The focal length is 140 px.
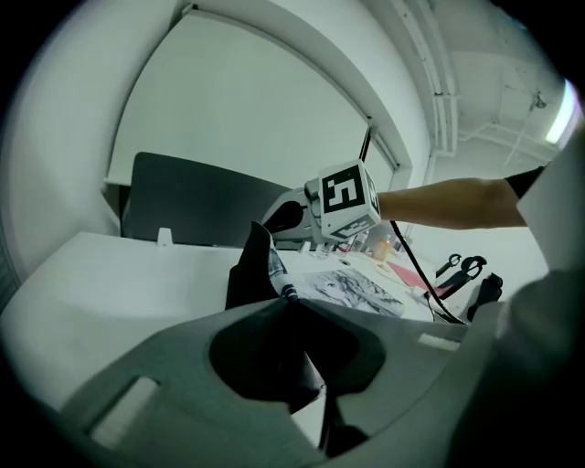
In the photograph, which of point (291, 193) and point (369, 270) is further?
point (369, 270)

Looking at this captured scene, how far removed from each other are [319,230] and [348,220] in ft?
0.19

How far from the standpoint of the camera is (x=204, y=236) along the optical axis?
38.9cm

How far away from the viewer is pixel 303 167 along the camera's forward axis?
2.201 ft

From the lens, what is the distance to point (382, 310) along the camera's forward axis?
36.2 cm

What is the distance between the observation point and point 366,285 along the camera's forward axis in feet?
1.63

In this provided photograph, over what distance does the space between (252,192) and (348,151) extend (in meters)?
0.73

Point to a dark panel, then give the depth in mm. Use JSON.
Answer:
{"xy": [183, 202], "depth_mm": 317}

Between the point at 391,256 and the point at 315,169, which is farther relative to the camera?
the point at 391,256

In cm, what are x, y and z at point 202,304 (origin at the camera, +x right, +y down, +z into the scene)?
(-17.4, 14.2, 21.9)

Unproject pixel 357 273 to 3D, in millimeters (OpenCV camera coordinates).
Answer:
(297, 196, 586)

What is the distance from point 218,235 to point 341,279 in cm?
46.2

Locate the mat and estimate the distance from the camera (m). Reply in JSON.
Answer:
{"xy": [352, 289], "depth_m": 0.445}

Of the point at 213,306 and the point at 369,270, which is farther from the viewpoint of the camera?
the point at 369,270

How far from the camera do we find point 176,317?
0.17 meters

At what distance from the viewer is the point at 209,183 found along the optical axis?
0.34 m

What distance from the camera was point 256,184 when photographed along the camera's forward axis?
1.330ft

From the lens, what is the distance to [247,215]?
43.5cm

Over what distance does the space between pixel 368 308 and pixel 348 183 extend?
0.40 metres
